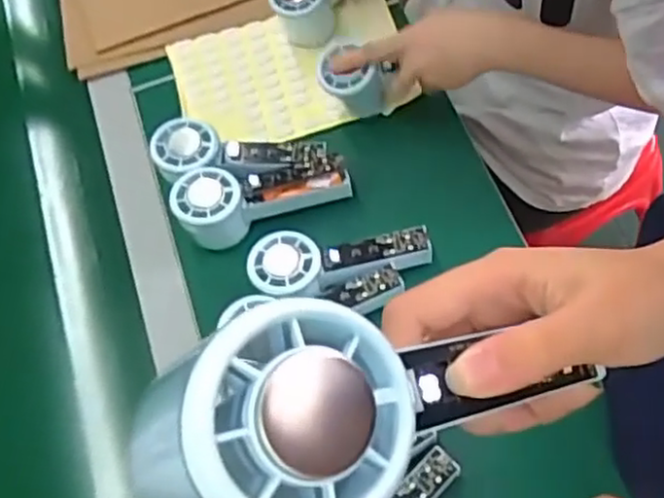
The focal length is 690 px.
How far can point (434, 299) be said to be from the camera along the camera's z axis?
0.240 meters

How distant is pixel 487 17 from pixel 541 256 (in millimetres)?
396

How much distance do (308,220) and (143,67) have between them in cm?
25.8

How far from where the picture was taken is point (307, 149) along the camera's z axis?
666 mm

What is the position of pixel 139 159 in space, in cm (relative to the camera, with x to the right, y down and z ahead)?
(-17.3, -8.8, 74.3)

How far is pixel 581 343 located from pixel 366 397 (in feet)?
0.258

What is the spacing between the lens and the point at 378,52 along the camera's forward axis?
2.125ft

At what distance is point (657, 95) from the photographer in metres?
0.550

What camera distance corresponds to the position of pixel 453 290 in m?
0.242

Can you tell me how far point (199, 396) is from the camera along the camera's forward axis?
0.167m

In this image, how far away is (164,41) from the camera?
2.567 ft

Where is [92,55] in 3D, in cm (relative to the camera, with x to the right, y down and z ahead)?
(-23.1, -20.0, 79.6)

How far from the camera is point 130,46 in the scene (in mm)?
783

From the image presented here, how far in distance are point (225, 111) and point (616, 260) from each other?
56.0cm

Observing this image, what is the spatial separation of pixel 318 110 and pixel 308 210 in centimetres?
11.4

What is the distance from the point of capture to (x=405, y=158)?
0.701m

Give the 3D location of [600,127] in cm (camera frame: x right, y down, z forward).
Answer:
(30.6, -13.6, 73.1)
